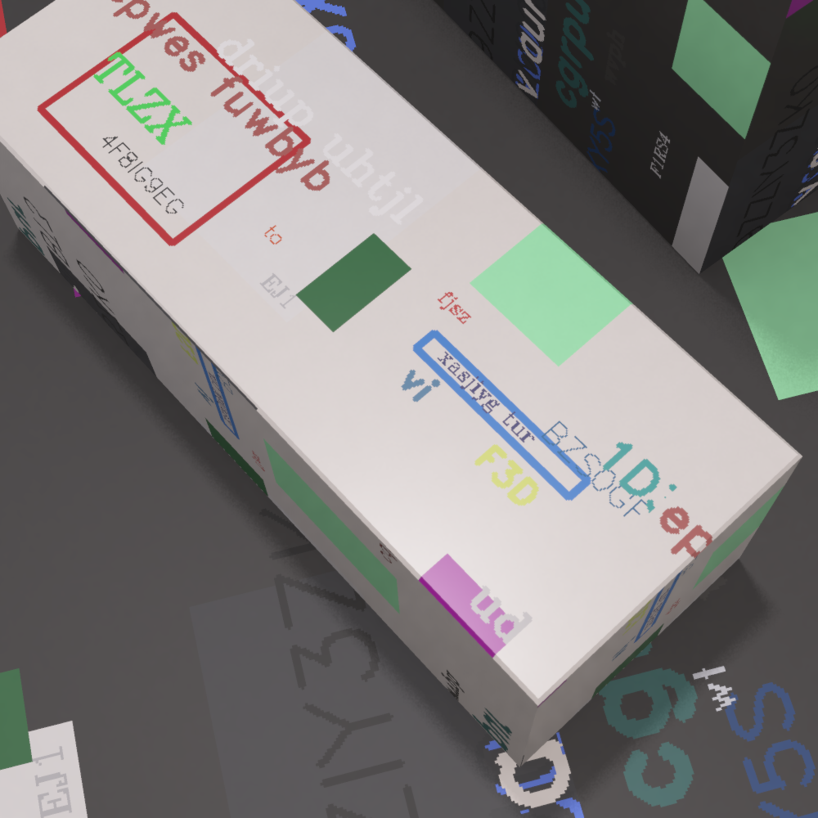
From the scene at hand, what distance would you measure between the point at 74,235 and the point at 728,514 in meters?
0.155

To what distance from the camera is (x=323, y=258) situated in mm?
301

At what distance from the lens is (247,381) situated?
0.289 metres

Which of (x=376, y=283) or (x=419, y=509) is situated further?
(x=376, y=283)

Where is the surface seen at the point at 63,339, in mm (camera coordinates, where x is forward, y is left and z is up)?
(368, 89, 18)

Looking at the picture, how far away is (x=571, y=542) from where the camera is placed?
0.274 m

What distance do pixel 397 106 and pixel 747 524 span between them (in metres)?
0.118

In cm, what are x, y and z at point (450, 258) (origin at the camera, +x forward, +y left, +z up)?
(30.0, -0.9, 3.1)

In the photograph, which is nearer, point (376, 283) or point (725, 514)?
point (725, 514)

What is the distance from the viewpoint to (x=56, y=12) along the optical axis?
0.328 metres

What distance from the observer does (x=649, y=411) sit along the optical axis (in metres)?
0.285

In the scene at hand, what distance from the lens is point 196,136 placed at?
0.314 meters

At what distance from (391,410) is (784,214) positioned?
14.8 centimetres

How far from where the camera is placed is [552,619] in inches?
10.56

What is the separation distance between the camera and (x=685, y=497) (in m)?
0.278

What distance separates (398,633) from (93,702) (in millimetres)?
72

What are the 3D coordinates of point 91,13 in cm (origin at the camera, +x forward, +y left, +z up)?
(32.8, 7.3, 9.1)

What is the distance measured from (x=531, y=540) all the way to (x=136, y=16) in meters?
0.153

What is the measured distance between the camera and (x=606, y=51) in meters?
0.344

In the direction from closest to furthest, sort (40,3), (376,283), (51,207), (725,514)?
(725,514), (376,283), (51,207), (40,3)

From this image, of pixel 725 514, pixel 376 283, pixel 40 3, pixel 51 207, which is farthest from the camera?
pixel 40 3

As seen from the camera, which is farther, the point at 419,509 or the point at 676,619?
the point at 676,619

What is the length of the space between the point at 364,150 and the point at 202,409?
0.074m
